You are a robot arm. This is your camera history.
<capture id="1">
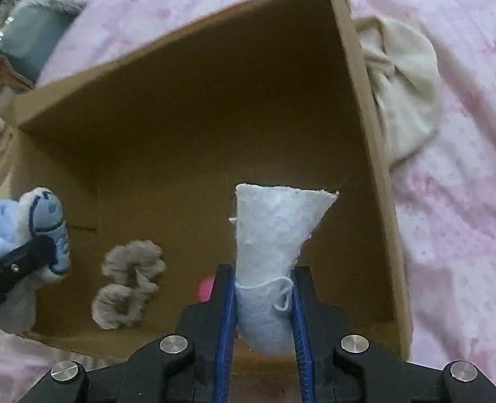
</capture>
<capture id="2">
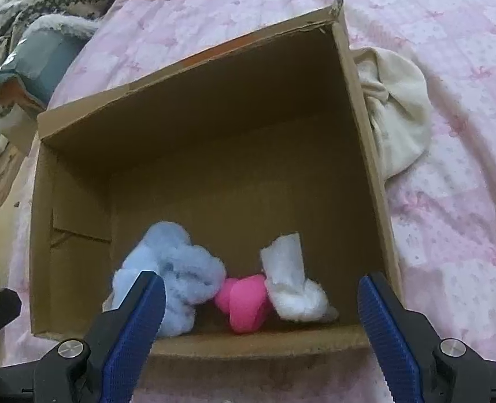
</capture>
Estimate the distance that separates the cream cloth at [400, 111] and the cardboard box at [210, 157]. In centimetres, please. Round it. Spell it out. eighteen centimetres
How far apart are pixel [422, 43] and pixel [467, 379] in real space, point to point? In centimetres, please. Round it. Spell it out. forty centimetres
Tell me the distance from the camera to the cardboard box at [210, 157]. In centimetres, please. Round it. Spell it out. thirty-three centimetres
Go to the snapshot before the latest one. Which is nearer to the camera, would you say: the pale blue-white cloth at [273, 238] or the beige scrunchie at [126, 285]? the pale blue-white cloth
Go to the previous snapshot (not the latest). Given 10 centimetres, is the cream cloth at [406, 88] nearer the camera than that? no
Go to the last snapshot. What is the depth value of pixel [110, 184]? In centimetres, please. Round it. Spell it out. thirty-eight centimetres
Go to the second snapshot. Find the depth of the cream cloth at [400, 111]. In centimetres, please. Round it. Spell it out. thirty centimetres
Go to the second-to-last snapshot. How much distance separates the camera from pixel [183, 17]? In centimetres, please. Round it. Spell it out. fifty-five centimetres
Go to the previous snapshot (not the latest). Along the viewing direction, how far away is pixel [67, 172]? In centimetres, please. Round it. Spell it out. thirty-two centimetres
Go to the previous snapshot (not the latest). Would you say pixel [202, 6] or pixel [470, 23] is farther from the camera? pixel [202, 6]
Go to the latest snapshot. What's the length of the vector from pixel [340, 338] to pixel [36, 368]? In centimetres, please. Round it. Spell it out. fifteen centimetres
